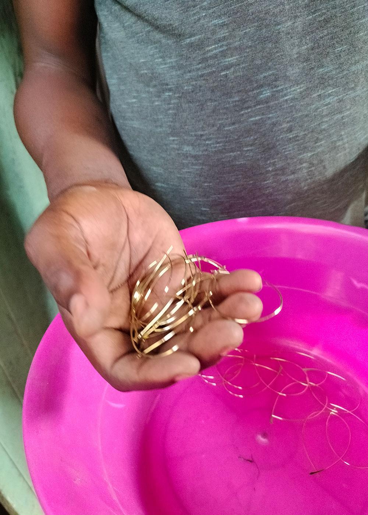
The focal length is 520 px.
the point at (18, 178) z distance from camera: 0.392 m
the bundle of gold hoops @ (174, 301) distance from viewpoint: 0.326 m
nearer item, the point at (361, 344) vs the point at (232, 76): The point at (232, 76)
